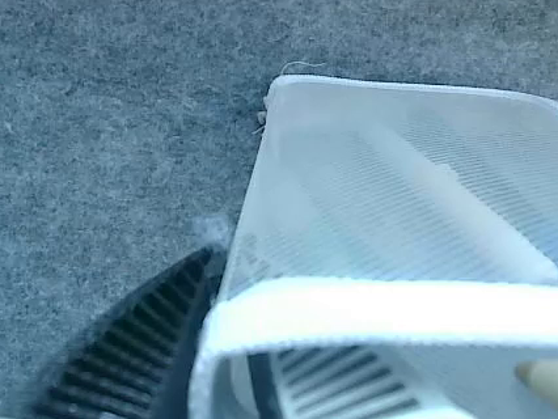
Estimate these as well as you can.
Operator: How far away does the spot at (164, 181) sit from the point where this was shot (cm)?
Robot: 26.9
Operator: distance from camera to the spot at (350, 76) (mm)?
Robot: 270
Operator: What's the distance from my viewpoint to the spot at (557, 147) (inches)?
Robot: 10.5
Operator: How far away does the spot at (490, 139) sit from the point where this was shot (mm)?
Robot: 266
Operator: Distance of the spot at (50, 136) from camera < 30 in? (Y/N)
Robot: Y.
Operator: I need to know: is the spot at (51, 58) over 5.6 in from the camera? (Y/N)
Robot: Y.
